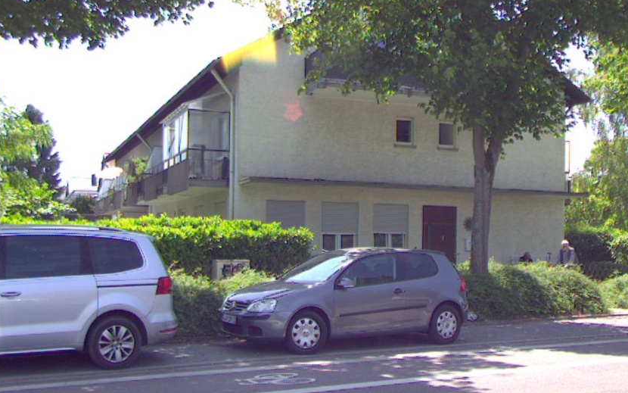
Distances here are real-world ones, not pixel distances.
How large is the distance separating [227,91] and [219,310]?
1260cm

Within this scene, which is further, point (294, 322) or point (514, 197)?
point (514, 197)

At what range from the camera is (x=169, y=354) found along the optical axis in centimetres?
978

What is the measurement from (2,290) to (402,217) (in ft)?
56.1

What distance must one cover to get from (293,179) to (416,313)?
1105cm

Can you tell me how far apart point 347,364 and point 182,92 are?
2061 cm

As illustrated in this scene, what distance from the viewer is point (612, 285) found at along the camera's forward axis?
1909 centimetres

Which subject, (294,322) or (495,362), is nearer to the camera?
(495,362)

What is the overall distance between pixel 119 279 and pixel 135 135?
106 ft

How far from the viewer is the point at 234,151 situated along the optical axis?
22.2 m

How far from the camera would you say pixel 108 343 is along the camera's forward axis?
908 centimetres

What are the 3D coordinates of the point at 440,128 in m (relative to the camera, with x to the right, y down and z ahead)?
(4.38, -2.26, 25.92)

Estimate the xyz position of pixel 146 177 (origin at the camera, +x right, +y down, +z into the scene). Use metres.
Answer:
(-6.44, -0.69, 28.69)

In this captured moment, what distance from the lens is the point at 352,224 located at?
929 inches

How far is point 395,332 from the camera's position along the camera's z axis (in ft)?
40.7

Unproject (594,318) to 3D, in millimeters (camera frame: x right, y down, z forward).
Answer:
(5677, 2379, 14992)

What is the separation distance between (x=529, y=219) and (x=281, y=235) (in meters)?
11.9

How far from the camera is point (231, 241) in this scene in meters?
17.1

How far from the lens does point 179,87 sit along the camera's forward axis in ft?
86.0

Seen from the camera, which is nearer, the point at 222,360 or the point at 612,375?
the point at 612,375

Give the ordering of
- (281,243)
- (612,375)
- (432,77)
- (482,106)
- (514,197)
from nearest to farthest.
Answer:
(612,375)
(432,77)
(482,106)
(281,243)
(514,197)

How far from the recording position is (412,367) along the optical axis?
8.98 meters

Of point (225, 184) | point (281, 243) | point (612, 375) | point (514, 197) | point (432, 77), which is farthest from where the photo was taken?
point (514, 197)
